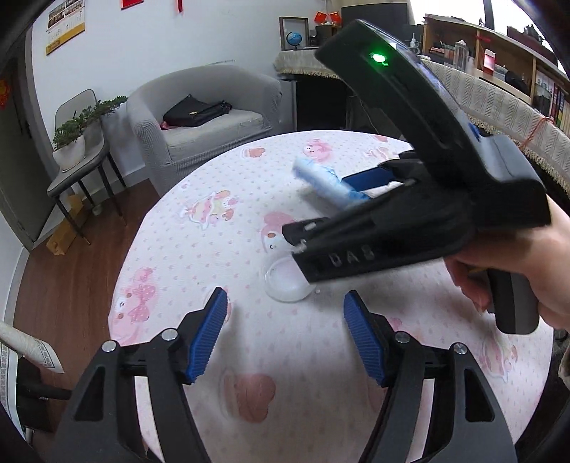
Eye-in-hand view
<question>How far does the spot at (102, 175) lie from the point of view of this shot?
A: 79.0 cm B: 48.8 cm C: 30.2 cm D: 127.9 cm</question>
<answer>A</answer>
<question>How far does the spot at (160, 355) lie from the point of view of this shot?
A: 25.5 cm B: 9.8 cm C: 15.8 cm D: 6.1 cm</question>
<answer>D</answer>
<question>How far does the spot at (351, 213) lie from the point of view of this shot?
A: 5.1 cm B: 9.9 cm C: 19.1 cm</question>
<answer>B</answer>
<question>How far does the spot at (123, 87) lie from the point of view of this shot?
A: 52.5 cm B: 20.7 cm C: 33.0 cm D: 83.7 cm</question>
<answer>D</answer>
